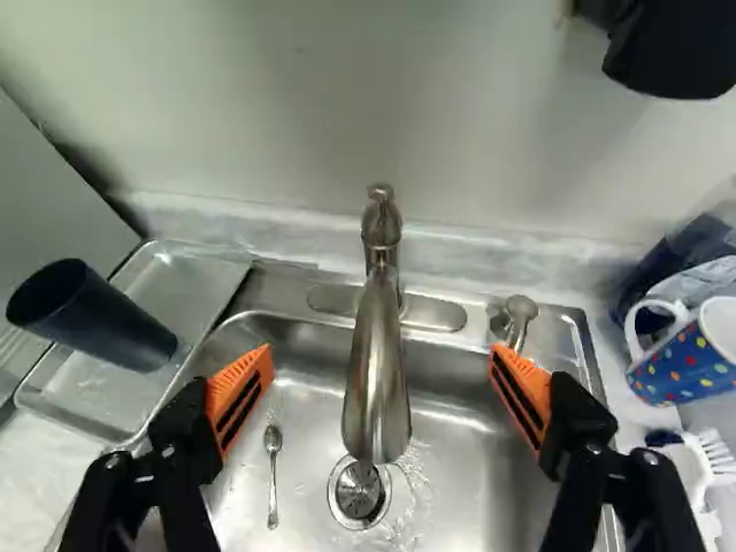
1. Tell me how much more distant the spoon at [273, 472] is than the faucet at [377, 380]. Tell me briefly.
30.8 cm behind.
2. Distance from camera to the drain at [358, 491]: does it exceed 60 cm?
No
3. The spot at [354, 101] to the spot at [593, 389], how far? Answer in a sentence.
The distance is about 47.0 cm.
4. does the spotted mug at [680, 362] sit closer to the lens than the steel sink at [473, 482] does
Yes
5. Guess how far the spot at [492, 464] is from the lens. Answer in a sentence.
The spot at [492, 464] sits about 46.1 cm away.
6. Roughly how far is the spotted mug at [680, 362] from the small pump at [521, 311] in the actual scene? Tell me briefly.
About 16.1 cm, straight-line.
